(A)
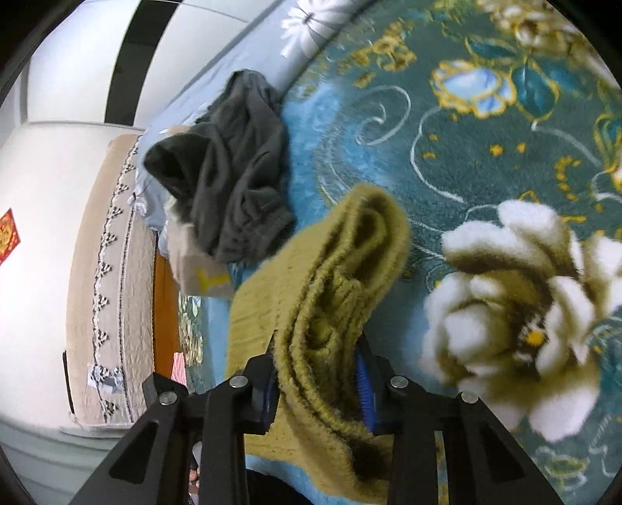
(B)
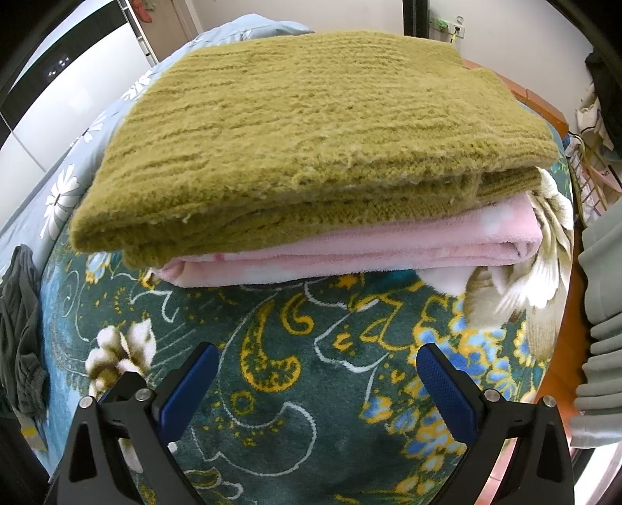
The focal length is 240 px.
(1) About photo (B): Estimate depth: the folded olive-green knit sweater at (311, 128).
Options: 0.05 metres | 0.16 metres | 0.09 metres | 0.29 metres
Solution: 0.09 metres
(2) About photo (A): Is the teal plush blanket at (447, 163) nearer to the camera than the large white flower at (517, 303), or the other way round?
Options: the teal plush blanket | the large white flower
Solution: the large white flower
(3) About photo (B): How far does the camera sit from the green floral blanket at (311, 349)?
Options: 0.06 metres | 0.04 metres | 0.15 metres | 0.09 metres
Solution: 0.15 metres
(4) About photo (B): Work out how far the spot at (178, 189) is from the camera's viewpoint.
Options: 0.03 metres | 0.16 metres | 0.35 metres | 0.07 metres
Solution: 0.07 metres
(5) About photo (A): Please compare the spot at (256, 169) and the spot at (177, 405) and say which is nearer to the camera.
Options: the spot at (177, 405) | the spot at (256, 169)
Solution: the spot at (177, 405)
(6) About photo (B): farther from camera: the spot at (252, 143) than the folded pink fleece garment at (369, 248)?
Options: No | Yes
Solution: No
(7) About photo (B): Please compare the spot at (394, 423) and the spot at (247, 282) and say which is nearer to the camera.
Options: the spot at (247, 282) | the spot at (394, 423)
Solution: the spot at (394, 423)
